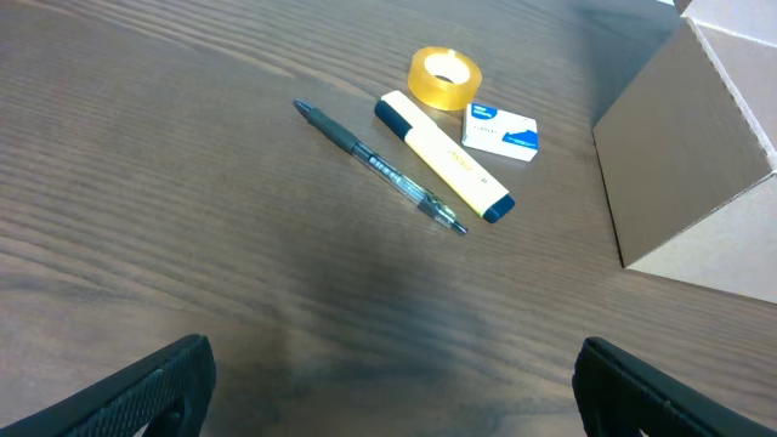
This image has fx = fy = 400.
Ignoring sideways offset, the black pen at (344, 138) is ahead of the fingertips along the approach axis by 0.180 meters.
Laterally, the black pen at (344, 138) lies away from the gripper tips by 0.031 meters left.
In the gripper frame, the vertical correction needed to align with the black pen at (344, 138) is 0.007 meters up.
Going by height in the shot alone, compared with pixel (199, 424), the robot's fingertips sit higher.
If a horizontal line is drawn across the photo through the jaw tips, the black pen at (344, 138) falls above it.
